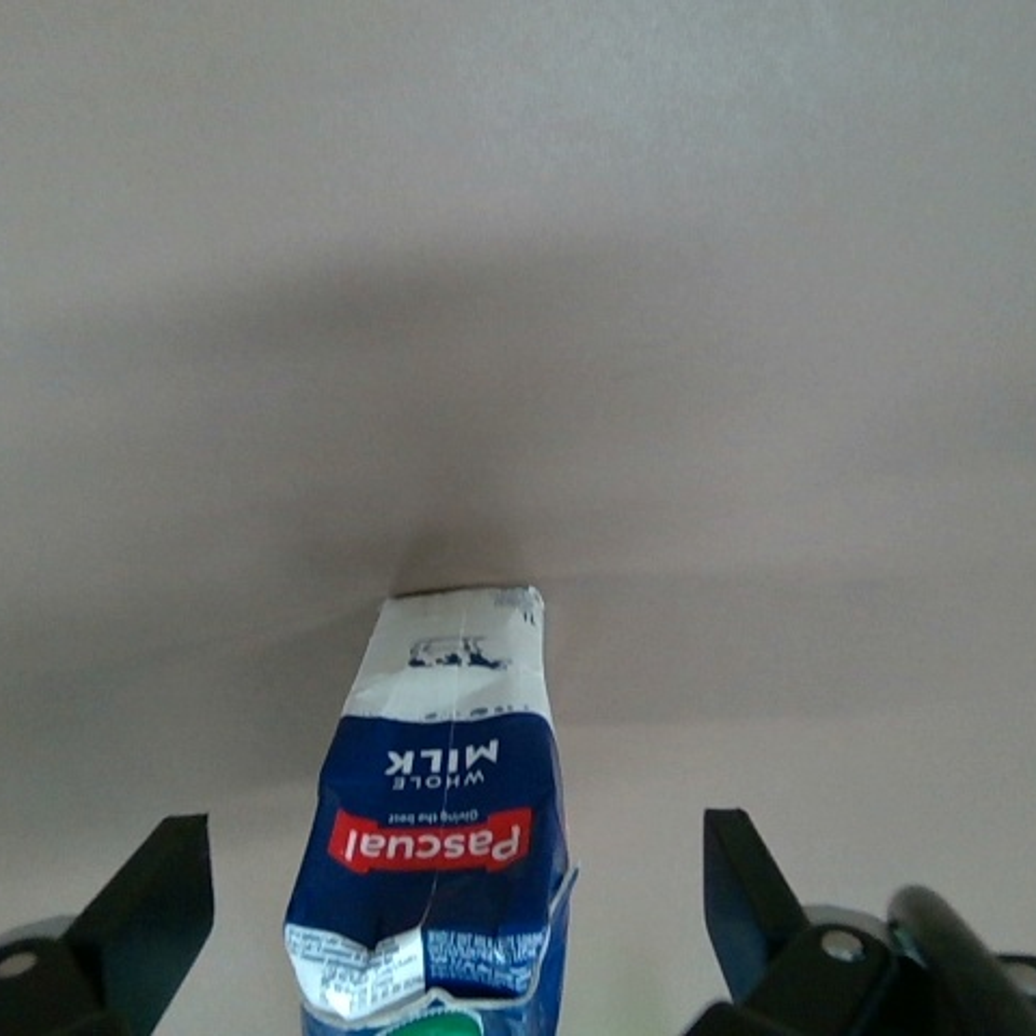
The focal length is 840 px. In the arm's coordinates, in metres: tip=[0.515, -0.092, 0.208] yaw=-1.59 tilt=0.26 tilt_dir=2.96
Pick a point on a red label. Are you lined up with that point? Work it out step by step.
Red label: pixel (491, 842)
Where the gripper would land: (502, 479)
Error right in the picture ≈ 0.003 m
Error up in the picture ≈ -0.048 m
Picture right, in the arm's axes = (cos(yaw), sin(yaw)) = (cos(-1.59), sin(-1.59)) = (-0.019, -1.000)
Picture up, in the arm's axes = (-sin(yaw), cos(yaw)) = (1.000, -0.019)
Move = error right × picture right + error up × picture up = 0.003 × (-0.019, -1.000) + (-0.048) × (1.000, -0.019) = (-0.048, -0.002) m
Target = tip + move = (0.515, -0.092) + (-0.048, -0.002) = (0.467, -0.094) m
Length of the move = √((-0.048)² + (-0.002)²) = 0.048 m
Lined up (within 0.02 m)? 0.048 ≥ 0.02, so no
